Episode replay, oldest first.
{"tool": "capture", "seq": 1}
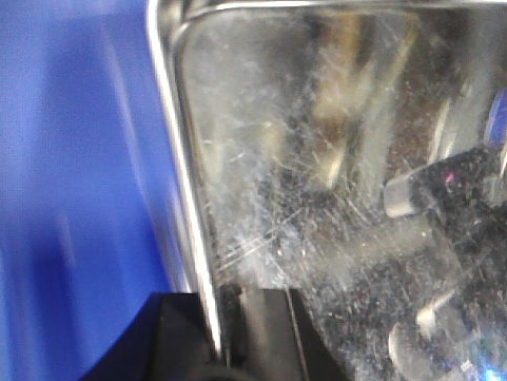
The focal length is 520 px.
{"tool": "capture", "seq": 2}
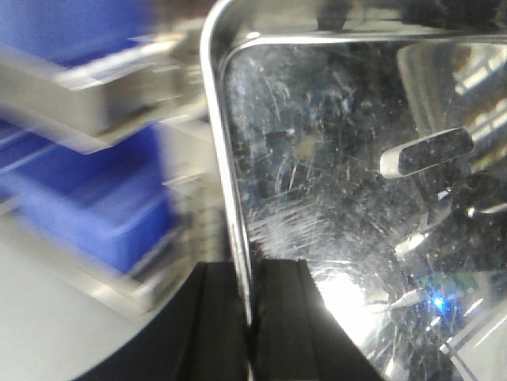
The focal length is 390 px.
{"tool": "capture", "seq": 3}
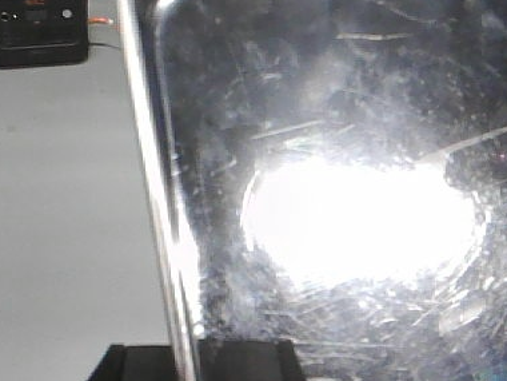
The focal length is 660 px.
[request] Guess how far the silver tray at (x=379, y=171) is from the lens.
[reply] The silver tray at (x=379, y=171) has a depth from the camera of 7.7 in.
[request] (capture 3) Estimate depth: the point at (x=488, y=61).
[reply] From the lens, the point at (x=488, y=61) is about 8.5 in away.
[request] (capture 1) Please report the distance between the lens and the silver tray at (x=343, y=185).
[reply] Seen from the camera, the silver tray at (x=343, y=185) lies at a depth of 7.2 in.
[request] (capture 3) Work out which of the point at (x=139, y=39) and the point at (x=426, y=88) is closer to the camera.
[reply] Of the point at (x=139, y=39) and the point at (x=426, y=88), the lower depth value goes to the point at (x=139, y=39).
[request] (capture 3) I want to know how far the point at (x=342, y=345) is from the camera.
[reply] The point at (x=342, y=345) is at a depth of 6.9 in.
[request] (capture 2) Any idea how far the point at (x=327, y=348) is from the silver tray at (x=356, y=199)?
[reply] The distance separating the point at (x=327, y=348) and the silver tray at (x=356, y=199) is roughly 4.1 in.
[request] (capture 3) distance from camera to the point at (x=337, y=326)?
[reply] The range from the camera to the point at (x=337, y=326) is 6.9 in.
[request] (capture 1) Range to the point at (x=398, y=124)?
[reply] The distance from the camera to the point at (x=398, y=124) is 7.8 in.
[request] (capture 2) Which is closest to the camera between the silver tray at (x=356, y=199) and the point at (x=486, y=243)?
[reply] Between the silver tray at (x=356, y=199) and the point at (x=486, y=243), the lens is nearest to the silver tray at (x=356, y=199).
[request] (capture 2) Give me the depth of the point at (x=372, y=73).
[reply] The z-distance from the camera to the point at (x=372, y=73) is 7.2 in.
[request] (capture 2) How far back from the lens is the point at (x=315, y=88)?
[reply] The image puts the point at (x=315, y=88) at a depth of 6.8 in.
